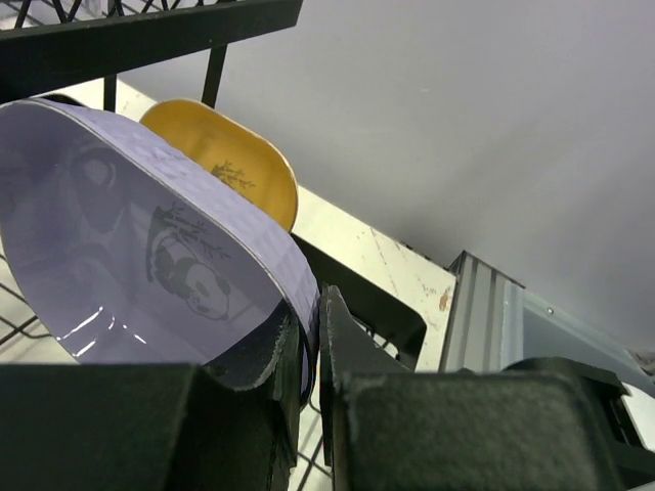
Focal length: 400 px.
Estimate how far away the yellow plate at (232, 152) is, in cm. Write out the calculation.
True size ≈ 12.0 cm
Edge pixels: (164, 102), (297, 200)
Apparent size = √((297 - 164)² + (200 - 102)²) = 165 px
Distance = focal length · true size / apparent size = 400 · 12.0 / 165 = 29.1 cm
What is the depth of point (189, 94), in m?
0.57
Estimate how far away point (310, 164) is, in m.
0.56
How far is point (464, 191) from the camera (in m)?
0.50
